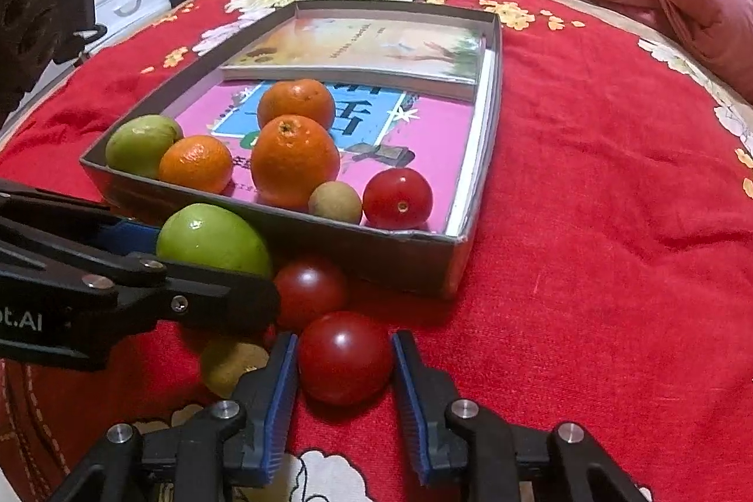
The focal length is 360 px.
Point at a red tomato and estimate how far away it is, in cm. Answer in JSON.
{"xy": [345, 357], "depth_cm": 10.4}
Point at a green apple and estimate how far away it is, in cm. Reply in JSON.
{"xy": [214, 240], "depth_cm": 12.0}
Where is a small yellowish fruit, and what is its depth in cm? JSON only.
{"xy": [229, 363], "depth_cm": 11.7}
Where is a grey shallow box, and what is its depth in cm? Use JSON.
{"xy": [386, 243], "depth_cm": 11.8}
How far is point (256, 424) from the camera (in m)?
0.074
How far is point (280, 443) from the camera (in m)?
0.078
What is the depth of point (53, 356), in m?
0.048
